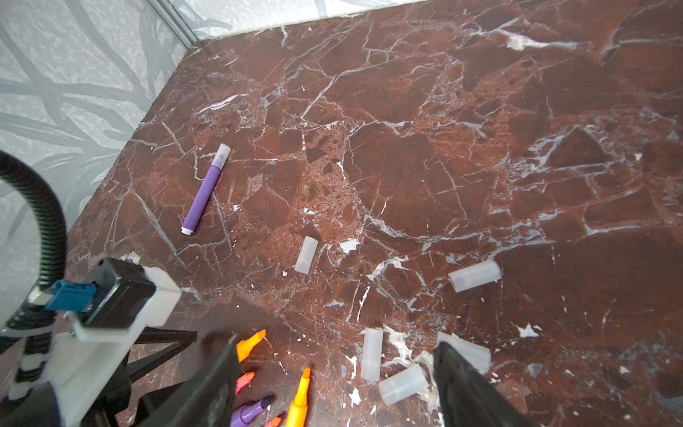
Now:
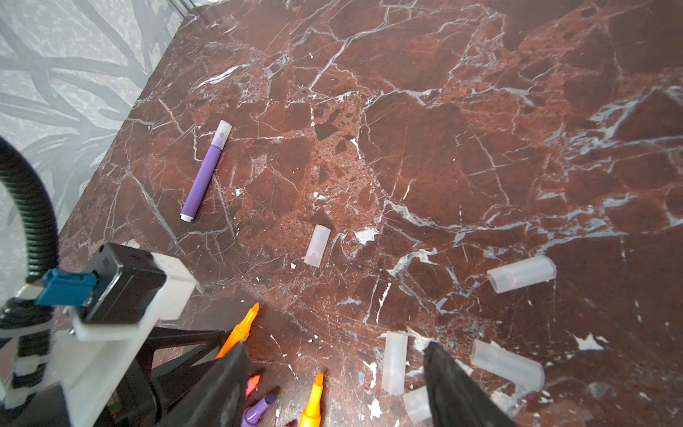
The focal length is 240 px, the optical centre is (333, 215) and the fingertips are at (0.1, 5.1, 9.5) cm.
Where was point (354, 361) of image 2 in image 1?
[337, 356]
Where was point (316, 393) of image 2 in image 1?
[304, 385]
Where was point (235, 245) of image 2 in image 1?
[232, 256]
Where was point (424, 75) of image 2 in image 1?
[399, 109]
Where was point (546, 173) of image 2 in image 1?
[495, 193]
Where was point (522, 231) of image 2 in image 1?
[476, 241]
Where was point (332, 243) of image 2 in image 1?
[319, 252]
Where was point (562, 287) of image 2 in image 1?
[507, 286]
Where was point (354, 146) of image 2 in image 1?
[340, 168]
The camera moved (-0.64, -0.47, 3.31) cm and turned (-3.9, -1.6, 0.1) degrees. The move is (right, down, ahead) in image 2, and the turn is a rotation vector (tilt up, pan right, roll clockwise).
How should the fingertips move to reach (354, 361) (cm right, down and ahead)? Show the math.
Match in image 1: (337, 356)
Lens distortion: small
Corrected for the turn = (337, 356) rotated by (3.9, 1.6, -0.1) degrees = (344, 335)
Shift in y = 335 - 361 = -26 px
Pixels from centre = 335 - 215 = 120 px
Depth = (focal length · move down - pixels from centre · move ahead) / shift = (240 · (-0.47) - 120 · 3.31) / (-26) = (-112.8 - 397.2) / (-26) = -510 / (-26) = 19.6 cm
Right of the camera ≈ 1.7 cm
Down from the camera ≈ 11.2 cm
From the fingertips = (right, down, depth) - fingertips = (1.7, 11.2, 19.6) - (0.1, 5.1, 9.5) = (1.6, 6.1, 10.1) cm
Between the fingers? no
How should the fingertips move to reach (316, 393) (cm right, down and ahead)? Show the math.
Match in image 1: (304, 385)
Lens distortion: small
Corrected for the turn = (304, 385) rotated by (3.9, 1.6, -0.1) degrees = (312, 361)
Shift in y = 361 - 393 = -32 px
Pixels from centre = 361 - 215 = 146 px
Depth = (focal length · move down - pixels from centre · move ahead) / shift = (240 · (-0.47) - 146 · 3.31) / (-32) = (-112.8 - 483.26) / (-32) = -596.06 / (-32) = 18.6 cm
Right of the camera ≈ -1.3 cm
Down from the camera ≈ 12.9 cm
From the fingertips = (right, down, depth) - fingertips = (-1.3, 12.9, 18.6) - (0.1, 5.1, 9.5) = (-1.4, 7.8, 9.1) cm
Between the fingers? no
